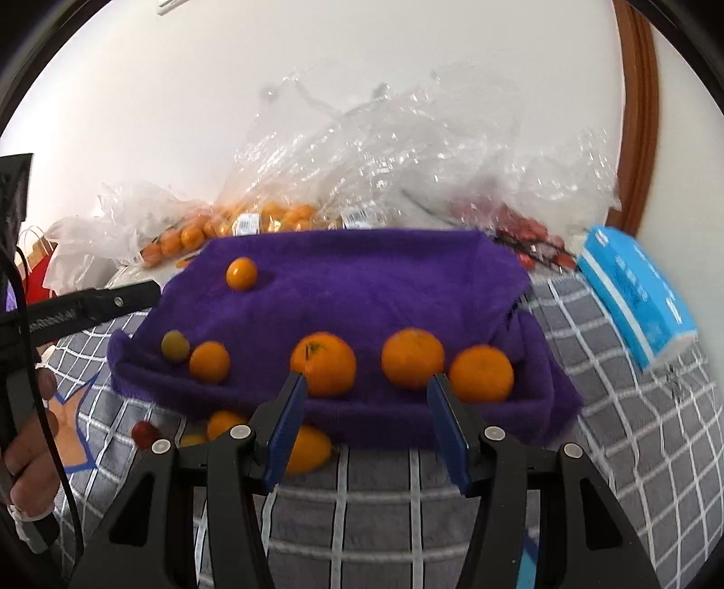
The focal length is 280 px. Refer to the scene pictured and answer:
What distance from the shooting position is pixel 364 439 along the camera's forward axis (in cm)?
15.0

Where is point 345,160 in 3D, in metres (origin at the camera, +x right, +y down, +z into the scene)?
(-0.028, -0.184, 0.312)

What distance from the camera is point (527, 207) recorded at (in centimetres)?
32.2

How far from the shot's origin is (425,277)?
27.3 cm

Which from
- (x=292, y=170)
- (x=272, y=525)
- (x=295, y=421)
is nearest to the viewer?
(x=295, y=421)

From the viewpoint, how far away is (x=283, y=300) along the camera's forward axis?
0.855 ft

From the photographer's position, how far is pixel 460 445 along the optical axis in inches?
2.82

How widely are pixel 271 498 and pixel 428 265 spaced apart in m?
0.25

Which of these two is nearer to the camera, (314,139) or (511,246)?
(511,246)

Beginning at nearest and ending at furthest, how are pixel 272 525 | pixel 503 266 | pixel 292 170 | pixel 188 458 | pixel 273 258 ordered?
pixel 188 458
pixel 272 525
pixel 503 266
pixel 273 258
pixel 292 170

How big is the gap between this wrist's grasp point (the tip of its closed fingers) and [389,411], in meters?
0.02

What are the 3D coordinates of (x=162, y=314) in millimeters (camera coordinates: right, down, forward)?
(-200, 6, 219)

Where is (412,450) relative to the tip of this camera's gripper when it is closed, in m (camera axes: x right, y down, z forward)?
(0.026, 0.049, 0.022)

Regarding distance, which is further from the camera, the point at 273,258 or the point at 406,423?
the point at 273,258

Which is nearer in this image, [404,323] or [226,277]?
[404,323]

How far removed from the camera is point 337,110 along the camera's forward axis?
1.088ft

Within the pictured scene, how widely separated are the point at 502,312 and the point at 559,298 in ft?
0.33

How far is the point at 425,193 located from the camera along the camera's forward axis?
0.907ft

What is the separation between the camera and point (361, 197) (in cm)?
30.3

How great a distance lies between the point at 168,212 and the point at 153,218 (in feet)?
0.09

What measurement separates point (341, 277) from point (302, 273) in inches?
1.72

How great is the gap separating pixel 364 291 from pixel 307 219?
0.499 ft

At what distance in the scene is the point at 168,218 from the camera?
0.32m

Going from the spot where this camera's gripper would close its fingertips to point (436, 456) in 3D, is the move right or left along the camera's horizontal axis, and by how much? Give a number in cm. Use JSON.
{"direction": "right", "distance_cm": 4.1}

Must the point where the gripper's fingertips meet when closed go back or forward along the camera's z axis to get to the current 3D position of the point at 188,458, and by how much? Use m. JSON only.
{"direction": "back", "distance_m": 0.068}

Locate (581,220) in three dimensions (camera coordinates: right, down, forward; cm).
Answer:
(34.3, -14.0, 33.2)

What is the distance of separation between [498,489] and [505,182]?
1.303ft
